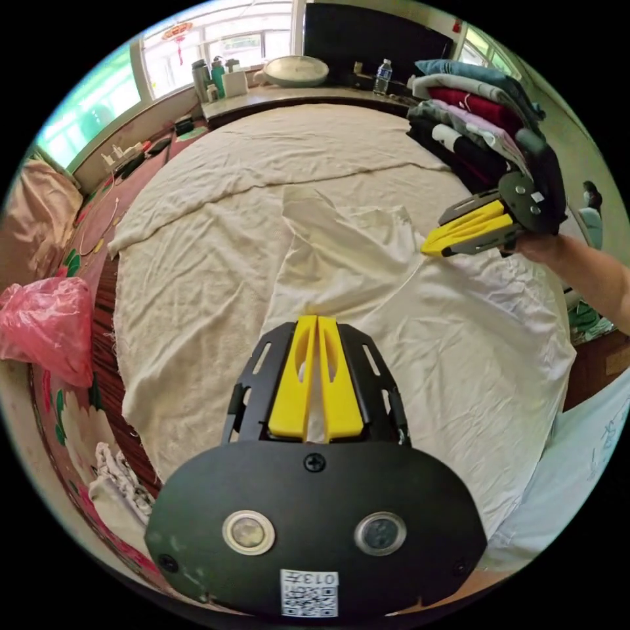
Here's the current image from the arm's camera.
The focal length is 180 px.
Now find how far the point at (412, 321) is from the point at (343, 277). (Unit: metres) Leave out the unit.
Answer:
0.083
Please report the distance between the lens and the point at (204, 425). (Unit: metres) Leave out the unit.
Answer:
0.136
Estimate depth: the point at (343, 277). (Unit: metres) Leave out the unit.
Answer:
0.176
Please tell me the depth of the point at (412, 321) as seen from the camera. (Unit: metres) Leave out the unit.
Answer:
0.173
